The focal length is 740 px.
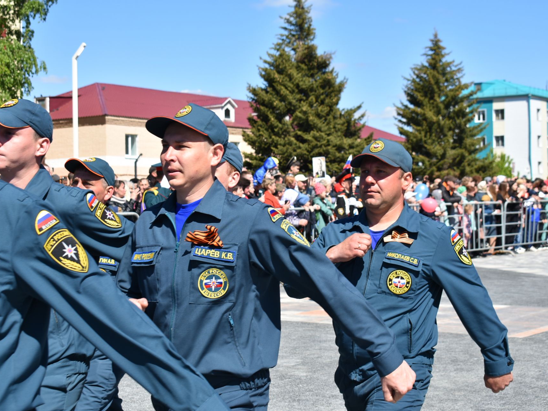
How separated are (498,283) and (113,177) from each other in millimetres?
10906

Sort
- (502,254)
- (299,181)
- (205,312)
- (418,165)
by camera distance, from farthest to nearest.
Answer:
1. (418,165)
2. (502,254)
3. (299,181)
4. (205,312)

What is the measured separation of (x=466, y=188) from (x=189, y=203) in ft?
55.8

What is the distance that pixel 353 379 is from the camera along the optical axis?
393 cm

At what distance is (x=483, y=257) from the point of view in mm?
19636

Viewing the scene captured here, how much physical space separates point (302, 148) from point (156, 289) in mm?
44700

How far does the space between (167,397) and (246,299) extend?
1.19 meters

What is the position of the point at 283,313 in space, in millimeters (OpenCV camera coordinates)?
(145, 1629, 11236)

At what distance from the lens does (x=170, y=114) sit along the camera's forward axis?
5607 centimetres

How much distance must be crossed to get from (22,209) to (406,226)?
8.31 ft

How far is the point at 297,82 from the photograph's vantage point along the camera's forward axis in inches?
1947

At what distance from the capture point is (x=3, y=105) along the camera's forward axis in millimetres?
3942

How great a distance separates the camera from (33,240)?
7.14 ft

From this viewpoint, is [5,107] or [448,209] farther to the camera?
[448,209]

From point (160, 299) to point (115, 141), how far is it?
5325 centimetres

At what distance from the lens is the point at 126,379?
7.38 metres

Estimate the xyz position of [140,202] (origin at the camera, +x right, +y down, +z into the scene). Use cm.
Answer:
(-244, -6, 1355)

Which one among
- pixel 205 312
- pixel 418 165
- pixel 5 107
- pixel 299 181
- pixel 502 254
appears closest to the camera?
pixel 205 312

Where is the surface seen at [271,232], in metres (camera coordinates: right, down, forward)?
(-0.01, 0.12, 3.24)

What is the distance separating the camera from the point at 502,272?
53.5ft

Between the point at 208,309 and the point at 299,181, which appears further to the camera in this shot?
the point at 299,181

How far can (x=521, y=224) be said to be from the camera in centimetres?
2077

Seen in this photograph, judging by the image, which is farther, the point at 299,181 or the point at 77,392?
the point at 299,181
